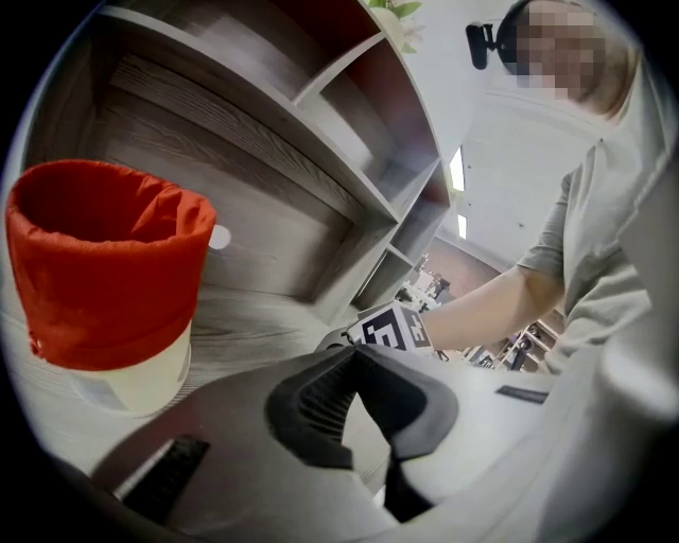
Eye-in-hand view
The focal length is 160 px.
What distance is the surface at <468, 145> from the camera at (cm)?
About 147.1 centimetres.

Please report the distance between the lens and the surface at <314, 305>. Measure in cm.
Its depth is about 47.9 centimetres.

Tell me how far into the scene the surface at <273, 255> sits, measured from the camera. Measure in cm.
35.6 centimetres from the camera.

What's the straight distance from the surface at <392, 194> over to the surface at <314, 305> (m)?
Just about 0.391 metres.

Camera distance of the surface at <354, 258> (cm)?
It's roughly 43.0 centimetres from the lens.

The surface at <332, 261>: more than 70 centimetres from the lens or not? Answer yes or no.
no

